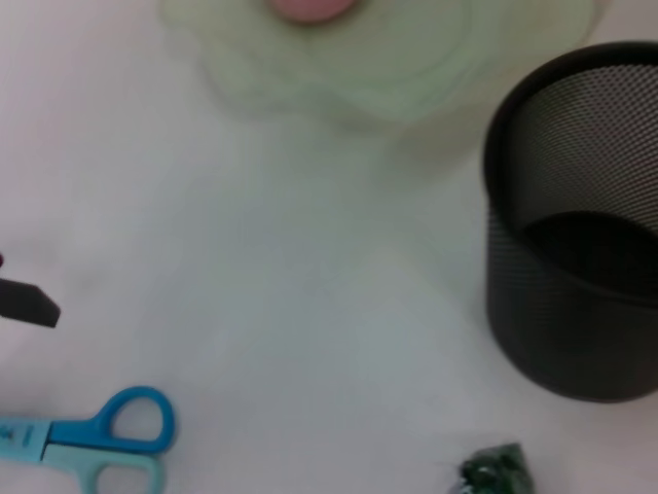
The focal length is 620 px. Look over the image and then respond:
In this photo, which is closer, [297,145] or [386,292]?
[386,292]

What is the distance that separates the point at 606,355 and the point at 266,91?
22.5 cm

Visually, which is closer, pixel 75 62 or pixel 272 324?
pixel 272 324

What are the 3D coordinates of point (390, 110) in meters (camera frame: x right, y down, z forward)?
(0.027, -0.069, 0.312)

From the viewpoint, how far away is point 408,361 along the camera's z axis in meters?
0.252

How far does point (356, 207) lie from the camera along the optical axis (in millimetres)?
292

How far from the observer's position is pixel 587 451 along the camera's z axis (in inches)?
8.77

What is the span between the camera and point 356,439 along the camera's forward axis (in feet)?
0.792

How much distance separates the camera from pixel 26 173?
0.345 meters

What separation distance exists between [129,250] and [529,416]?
19.8 cm

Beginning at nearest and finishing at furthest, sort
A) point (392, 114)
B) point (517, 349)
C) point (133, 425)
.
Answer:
point (517, 349) < point (133, 425) < point (392, 114)

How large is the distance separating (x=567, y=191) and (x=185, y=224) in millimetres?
176

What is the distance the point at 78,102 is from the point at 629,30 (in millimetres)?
299

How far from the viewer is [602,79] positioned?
18.7 cm

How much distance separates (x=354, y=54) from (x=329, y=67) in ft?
0.050

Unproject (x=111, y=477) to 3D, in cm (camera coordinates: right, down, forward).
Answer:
(-9.1, 9.2, 25.4)

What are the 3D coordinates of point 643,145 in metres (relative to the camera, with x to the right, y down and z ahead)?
(0.102, -0.034, 0.208)

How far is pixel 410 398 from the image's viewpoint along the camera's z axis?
0.802ft

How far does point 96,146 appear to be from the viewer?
344 millimetres

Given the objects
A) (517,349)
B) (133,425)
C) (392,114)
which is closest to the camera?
(517,349)

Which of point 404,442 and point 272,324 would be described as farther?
point 272,324

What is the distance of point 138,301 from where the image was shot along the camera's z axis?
11.48 inches

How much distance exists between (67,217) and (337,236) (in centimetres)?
14.5
